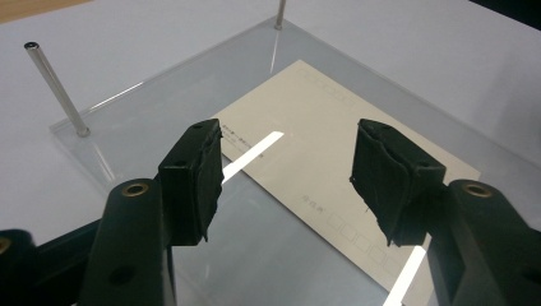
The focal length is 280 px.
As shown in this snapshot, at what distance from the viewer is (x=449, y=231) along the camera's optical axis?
2.75 inches

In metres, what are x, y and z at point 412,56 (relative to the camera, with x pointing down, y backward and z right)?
(-0.110, -0.314, 0.162)

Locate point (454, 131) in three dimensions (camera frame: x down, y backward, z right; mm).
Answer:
(-19, -247, 165)

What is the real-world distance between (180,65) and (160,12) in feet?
0.314

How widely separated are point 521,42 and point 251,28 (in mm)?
371

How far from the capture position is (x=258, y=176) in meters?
0.189

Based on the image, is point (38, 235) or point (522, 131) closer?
point (38, 235)

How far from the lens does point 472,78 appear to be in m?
0.304

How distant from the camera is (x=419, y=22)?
37.1 cm

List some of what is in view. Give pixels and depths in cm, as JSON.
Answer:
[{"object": "card", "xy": [332, 139], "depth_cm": 21.9}]

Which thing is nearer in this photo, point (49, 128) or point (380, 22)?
point (49, 128)

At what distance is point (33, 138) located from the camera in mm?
183

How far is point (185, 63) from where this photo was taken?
0.820 feet

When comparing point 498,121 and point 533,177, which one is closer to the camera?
point 533,177

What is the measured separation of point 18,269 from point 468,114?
0.325m

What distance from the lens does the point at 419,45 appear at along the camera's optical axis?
1.091 feet

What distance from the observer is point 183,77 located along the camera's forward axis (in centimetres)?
23.8

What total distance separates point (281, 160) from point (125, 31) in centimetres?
20.4
